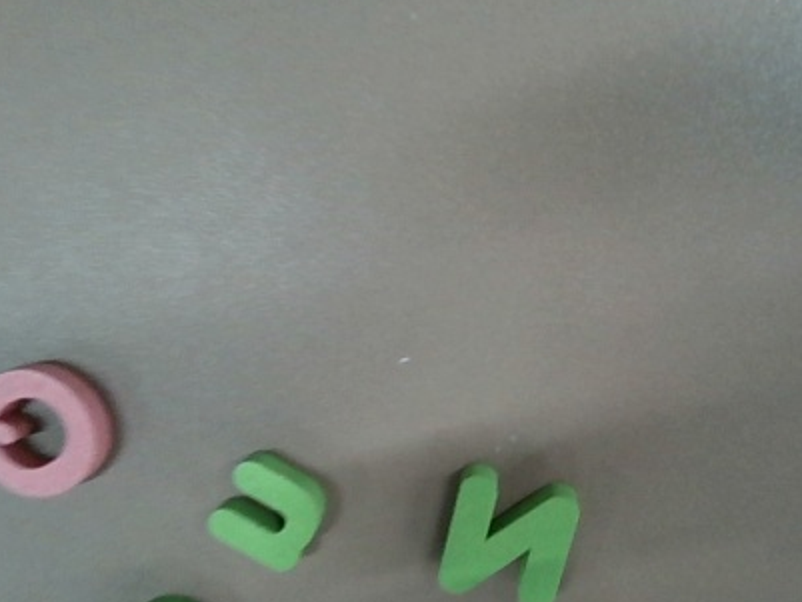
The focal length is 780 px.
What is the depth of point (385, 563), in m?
0.202
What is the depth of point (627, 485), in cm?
19.5
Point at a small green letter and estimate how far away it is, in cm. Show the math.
Pixel: (535, 533)
Edge pixels: (451, 524), (568, 551)
Size in the image = sqrt((568 - 451)^2 + (551 - 524)^2) = 120 px
Physical size: about 3.0 cm
Depth = focal length * physical size / size in the image = 780 * 3.0 / 120 = 19.5 cm
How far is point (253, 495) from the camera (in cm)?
19.0
